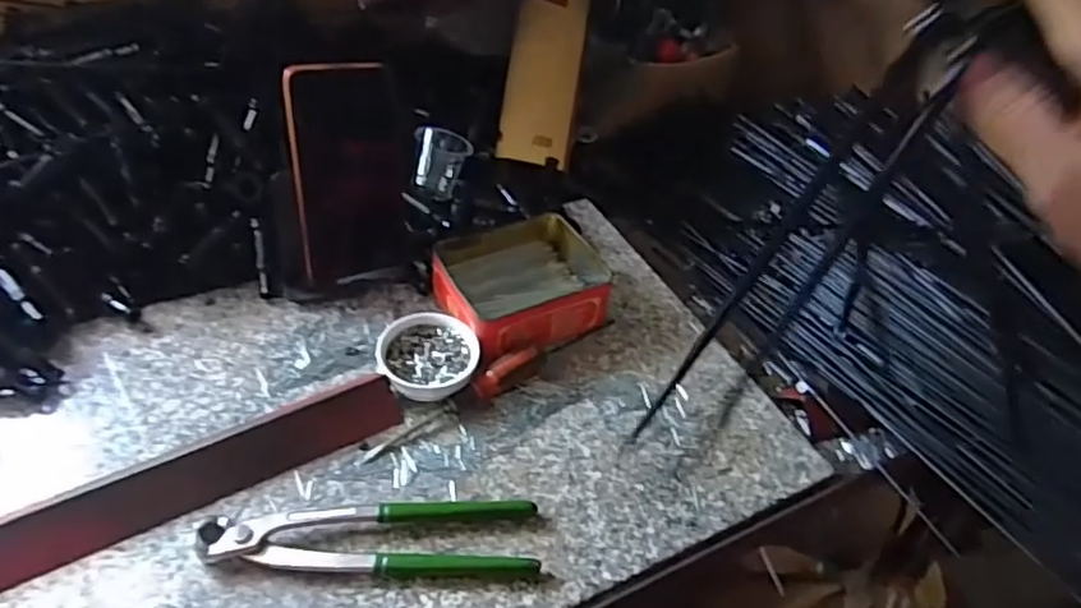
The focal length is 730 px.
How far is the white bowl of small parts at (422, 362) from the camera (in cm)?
54.1
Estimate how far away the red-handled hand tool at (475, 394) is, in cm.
51.9
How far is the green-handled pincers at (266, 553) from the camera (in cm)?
44.5
